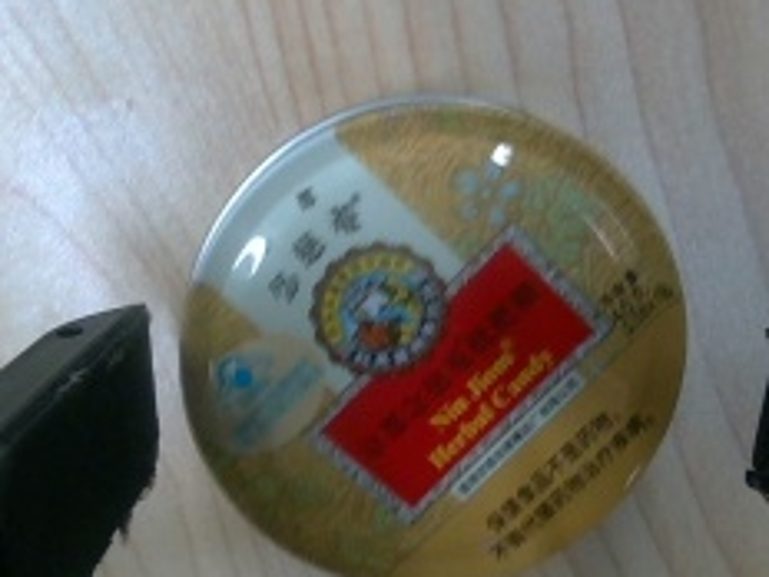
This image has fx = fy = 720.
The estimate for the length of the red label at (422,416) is 36 millimetres.
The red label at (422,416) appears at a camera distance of 100 millimetres.
